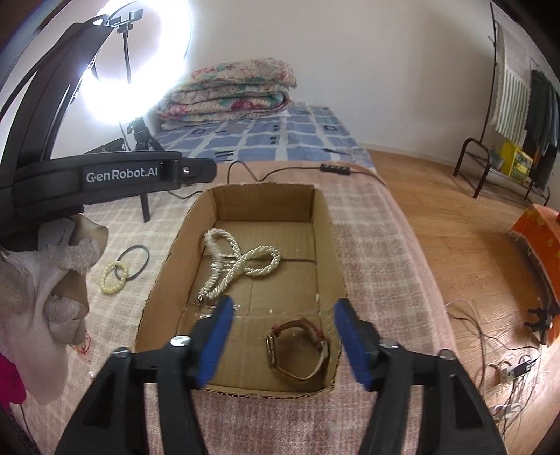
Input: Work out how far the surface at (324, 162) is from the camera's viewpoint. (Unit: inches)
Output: 20.0 in
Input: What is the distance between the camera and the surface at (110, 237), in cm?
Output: 32.9 cm
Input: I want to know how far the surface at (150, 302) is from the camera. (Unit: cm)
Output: 17.0 cm
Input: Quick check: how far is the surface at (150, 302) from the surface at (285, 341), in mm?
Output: 137 mm
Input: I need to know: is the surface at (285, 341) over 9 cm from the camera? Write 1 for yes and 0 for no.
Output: 1
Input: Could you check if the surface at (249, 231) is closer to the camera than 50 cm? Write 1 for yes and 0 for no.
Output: 1
